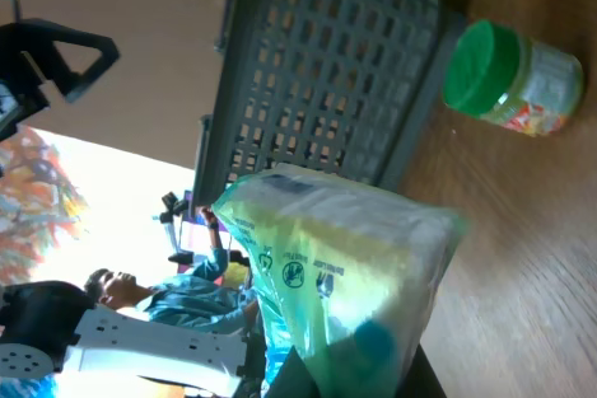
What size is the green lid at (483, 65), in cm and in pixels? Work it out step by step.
Real size ≈ 6.3 cm
Edges: (466, 112), (498, 25)
Size in pixels = √((498 − 466)² + (112 − 25)²) = 93 px
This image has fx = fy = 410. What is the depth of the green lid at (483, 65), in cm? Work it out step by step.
Distance = focal length × real size / size in pixels = 410 × 6.3 / 93 = 27.8 cm
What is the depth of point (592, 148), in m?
0.282
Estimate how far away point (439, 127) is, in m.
0.529
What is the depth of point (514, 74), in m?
0.284
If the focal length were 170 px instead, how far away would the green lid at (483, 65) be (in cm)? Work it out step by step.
Distance = focal length × real size / size in pixels = 170 × 6.3 / 93 = 11.5 cm
